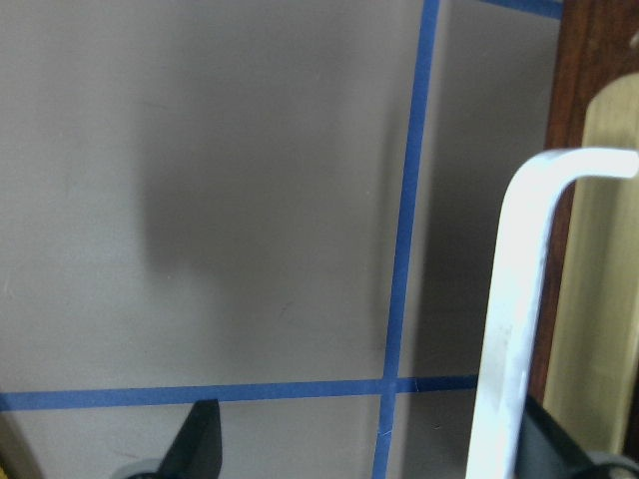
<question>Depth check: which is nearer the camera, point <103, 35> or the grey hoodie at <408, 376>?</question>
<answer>Not in frame.</answer>
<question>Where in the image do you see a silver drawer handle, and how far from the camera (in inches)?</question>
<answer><519, 300>, 5.2 inches</answer>
